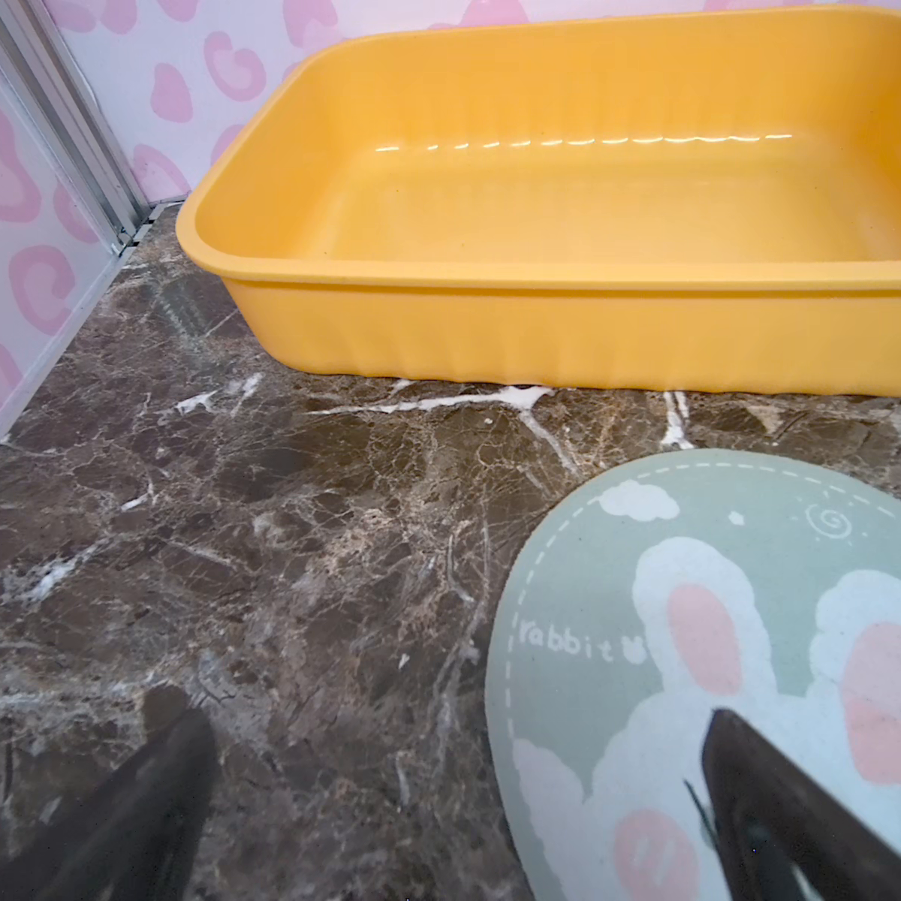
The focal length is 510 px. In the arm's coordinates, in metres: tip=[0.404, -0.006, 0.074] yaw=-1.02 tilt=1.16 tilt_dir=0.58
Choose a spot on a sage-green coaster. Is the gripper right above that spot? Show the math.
Sage-green coaster: at (842, 623)
Going straight down, the gripper lands at: (472, 790)
Gap right in the picture ≈ 0.121 m
Gap up in the picture ≈ 0.041 m
Picture right, in the arm's axes = (cos(yaw), sin(yaw)) = (cos(-1.02), sin(-1.02)) = (0.523, -0.852)
Picture up, in the arm's axes = (-sin(yaw), cos(yaw)) = (0.852, 0.523)
Move = gap right × picture right + gap up × picture up = 0.121 × (0.523, -0.852) + 0.041 × (0.852, 0.523) = (0.098, -0.082) m
Goal = tip + move = (0.404, -0.006) + (0.098, -0.082) = (0.502, -0.088) m
Distance to move = √(0.098² + (-0.082)²) = 0.128 m
Lined up (within 0.02 m)? 0.128 ≥ 0.02, so no
